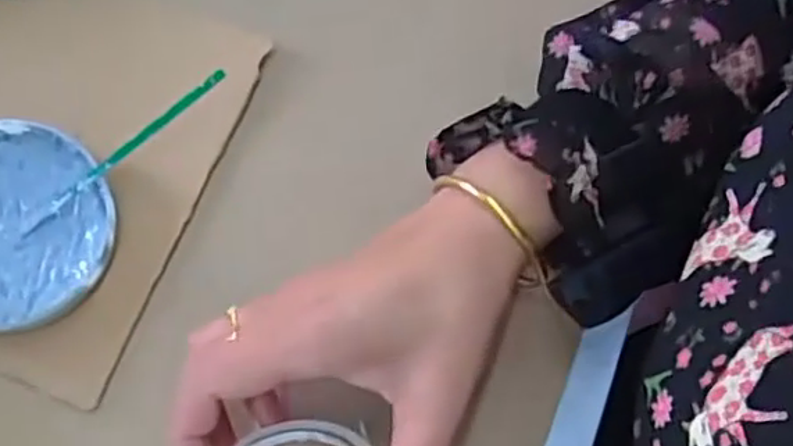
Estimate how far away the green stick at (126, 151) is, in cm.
39.8
